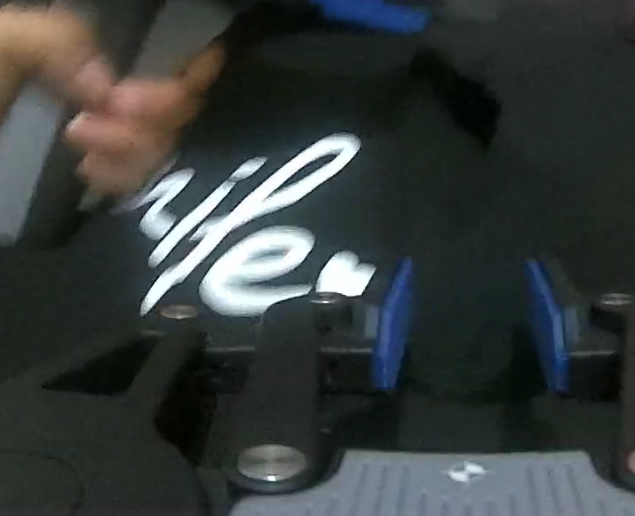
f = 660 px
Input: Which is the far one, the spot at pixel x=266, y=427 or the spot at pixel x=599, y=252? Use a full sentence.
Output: When the spot at pixel x=266, y=427 and the spot at pixel x=599, y=252 are compared by camera distance, the farther is the spot at pixel x=599, y=252.
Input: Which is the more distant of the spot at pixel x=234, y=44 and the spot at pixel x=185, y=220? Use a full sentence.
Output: Of the spot at pixel x=234, y=44 and the spot at pixel x=185, y=220, the one with the larger depth is the spot at pixel x=234, y=44.
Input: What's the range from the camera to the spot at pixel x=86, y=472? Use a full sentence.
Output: The distance between the lens and the spot at pixel x=86, y=472 is 0.060m.
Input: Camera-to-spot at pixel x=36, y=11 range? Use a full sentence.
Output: The z-distance from the camera to the spot at pixel x=36, y=11 is 0.213m.
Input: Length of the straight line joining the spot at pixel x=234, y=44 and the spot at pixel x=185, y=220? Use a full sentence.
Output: From the spot at pixel x=234, y=44 to the spot at pixel x=185, y=220 it is 0.104m.
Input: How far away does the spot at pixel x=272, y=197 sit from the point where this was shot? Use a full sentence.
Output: The camera is separated from the spot at pixel x=272, y=197 by 0.228m.
